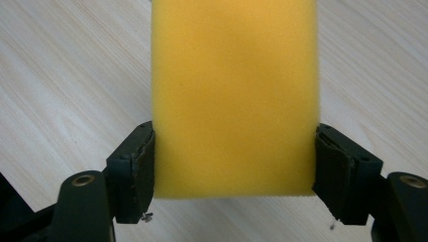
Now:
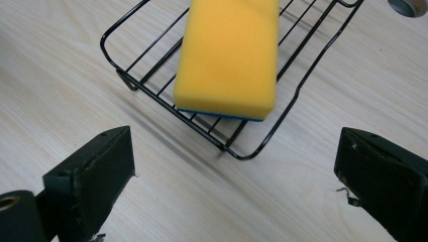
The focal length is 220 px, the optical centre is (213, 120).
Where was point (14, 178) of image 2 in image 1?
[26, 19]
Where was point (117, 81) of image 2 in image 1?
out of view
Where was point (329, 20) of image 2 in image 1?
out of view
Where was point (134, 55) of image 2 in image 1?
out of view
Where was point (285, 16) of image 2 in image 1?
out of view
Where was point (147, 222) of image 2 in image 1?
[136, 67]
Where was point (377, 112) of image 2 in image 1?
[356, 13]
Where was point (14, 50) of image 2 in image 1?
out of view
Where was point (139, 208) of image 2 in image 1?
[131, 55]
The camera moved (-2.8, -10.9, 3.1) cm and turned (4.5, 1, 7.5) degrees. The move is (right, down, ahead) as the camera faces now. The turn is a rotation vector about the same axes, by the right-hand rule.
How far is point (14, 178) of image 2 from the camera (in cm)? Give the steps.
Match in image 1: (26, 19)
Lens distortion: small
Corrected for the turn = (26, 19) rotated by (-4.5, -1, -7.5) degrees = (14, 63)
Parallax in y = 63 − 178 = -115 px
Pixels from centre = 63 − 120 = -57 px
Depth = (focal length × move down − pixels from centre × move ahead) / parallax = (220 × (-10.9) − (-57) × 3.1) / (-115) = (-2398 − (-176.7)) / (-115) = -2221.3 / (-115) = 19.3 cm
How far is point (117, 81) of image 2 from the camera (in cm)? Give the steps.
Match in image 1: out of view, so can't triangulate
Estimated depth ≈ 21.9 cm
